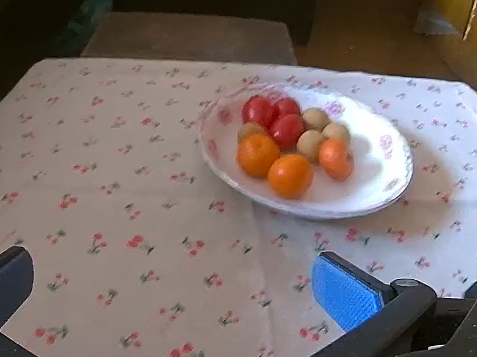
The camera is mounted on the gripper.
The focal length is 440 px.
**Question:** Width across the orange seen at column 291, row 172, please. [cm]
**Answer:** 3.3

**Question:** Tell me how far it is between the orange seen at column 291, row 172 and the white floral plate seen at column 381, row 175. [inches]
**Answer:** 3.6

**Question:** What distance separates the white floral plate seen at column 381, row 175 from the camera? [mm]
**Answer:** 335

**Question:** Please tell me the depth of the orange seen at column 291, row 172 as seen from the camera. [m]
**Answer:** 0.308

